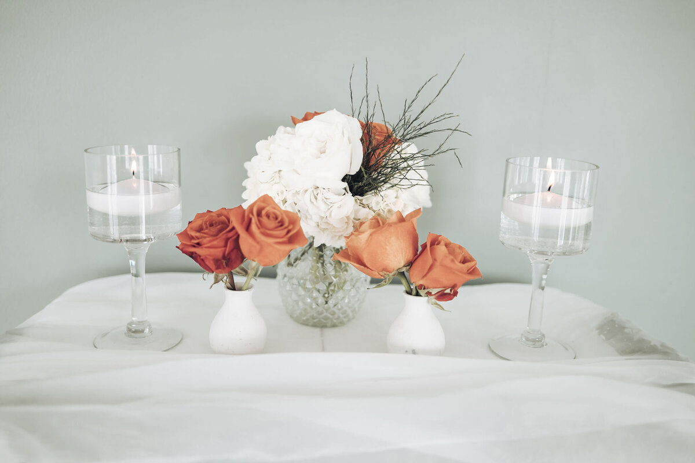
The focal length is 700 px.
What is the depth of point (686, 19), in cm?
77.1
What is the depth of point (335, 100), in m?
0.784
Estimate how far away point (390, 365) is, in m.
0.567
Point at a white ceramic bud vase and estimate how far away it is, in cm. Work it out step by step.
Position in the image: (237, 326)
Edges: (237, 355), (240, 291)
Span in the image = √((240 - 237)² + (355 - 291)²) = 64 px
Physical span ≈ 5.6 cm
Depth = focal length · physical span / span in the image = 700 · 5.6 / 64 = 61.2 cm
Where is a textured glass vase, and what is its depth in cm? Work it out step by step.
Position in the image: (320, 286)
Edges: (279, 264), (358, 309)
Span in the image = √((358 - 279)² + (309 - 264)²) = 91 px
Physical span ≈ 8.8 cm
Depth = focal length · physical span / span in the image = 700 · 8.8 / 91 = 67.7 cm
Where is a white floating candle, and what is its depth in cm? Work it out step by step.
Position in the image: (133, 197)
Edges: (87, 198), (180, 195)
Span in the image = √((180 - 87)² + (198 - 195)²) = 93 px
Physical span ≈ 8.2 cm
Depth = focal length · physical span / span in the image = 700 · 8.2 / 93 = 61.7 cm
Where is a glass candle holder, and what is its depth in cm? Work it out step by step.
Position in the image: (135, 224)
Edges: (131, 145), (140, 349)
Span in the image = √((140 - 131)² + (349 - 145)²) = 204 px
Physical span ≈ 18.2 cm
Depth = focal length · physical span / span in the image = 700 · 18.2 / 204 = 62.5 cm
